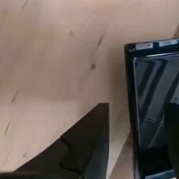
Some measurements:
Give me the depth of the surface at [19, 96]. Roughly is fine. -> Close to 11 cm.
How far back from the lens is the surface at [111, 2]? Roughly is fine. -> Close to 11 cm.
Depth reading at the surface at [40, 140]? Roughly is fine. -> It's roughly 11 cm from the lens.
What's the range from the camera to the surface at [65, 37]? Roughly is fine. -> 11 cm from the camera.
